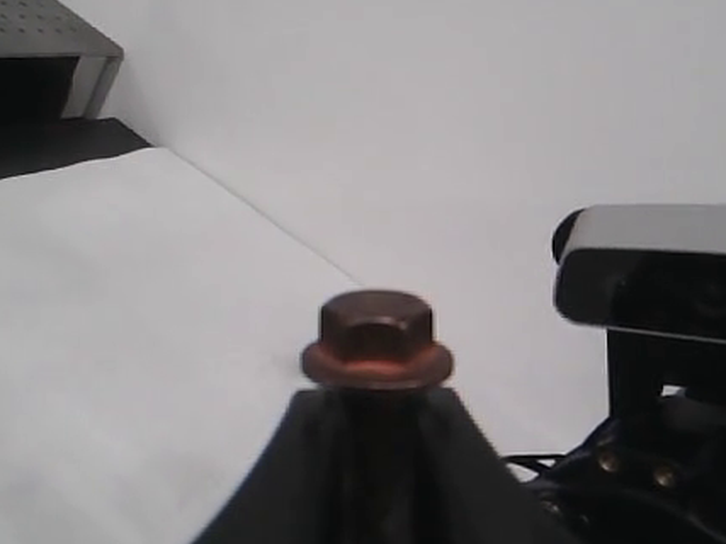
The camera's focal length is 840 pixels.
Which is closer to the camera if you compare the surface at (191, 250) and the surface at (274, 521)?
=> The surface at (274, 521)
How far is the surface at (43, 243) from where the picture was taken?
=> 0.605 m
How far is the surface at (594, 228) away from the surface at (55, 308)?
=> 0.426 m
Report the depth value at the surface at (311, 206).
=> 0.778 m
Find the distance between the surface at (361, 502) and the surface at (311, 206).
=> 0.678 m
What's the distance from my viewpoint to the surface at (55, 308)?
=> 0.557 m
